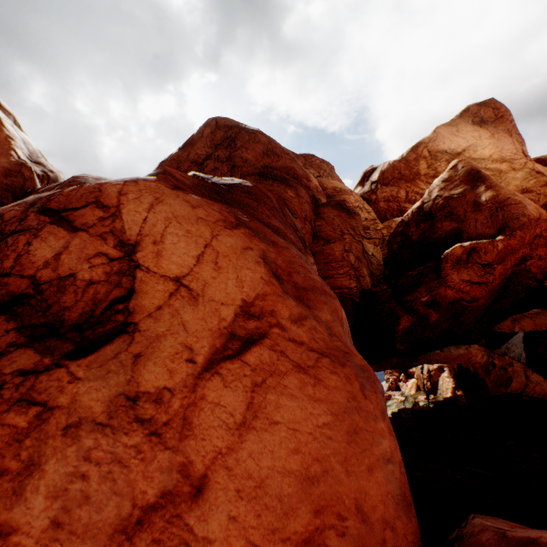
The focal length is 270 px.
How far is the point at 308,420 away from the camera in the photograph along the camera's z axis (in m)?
6.51

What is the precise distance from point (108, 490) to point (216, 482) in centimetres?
175

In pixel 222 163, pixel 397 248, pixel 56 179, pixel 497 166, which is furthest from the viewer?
pixel 497 166

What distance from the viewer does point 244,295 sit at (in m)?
7.89

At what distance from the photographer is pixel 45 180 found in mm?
14727

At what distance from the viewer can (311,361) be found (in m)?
7.73

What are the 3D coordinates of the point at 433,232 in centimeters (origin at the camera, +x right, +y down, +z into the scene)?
(1208, -306, 2061)

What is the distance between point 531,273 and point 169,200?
23456 mm

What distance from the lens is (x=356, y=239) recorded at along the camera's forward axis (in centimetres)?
2530

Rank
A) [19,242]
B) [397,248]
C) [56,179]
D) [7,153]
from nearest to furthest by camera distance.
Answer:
[19,242]
[7,153]
[56,179]
[397,248]

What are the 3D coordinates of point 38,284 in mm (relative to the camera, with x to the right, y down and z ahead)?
(-6025, 274, 7023)

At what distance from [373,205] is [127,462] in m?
38.3

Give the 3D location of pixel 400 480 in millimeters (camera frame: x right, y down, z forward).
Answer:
(3509, 5731, 7562)

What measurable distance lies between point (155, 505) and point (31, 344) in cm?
447

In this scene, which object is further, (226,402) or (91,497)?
(226,402)

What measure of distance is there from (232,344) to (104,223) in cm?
516

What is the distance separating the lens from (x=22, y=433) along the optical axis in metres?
4.56

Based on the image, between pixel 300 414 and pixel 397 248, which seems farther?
pixel 397 248

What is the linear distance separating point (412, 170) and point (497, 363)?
2321 centimetres

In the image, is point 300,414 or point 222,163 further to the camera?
point 222,163

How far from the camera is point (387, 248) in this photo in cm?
2572

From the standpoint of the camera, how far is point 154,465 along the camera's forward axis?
15.6ft

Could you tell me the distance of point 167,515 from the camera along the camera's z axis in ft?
14.8
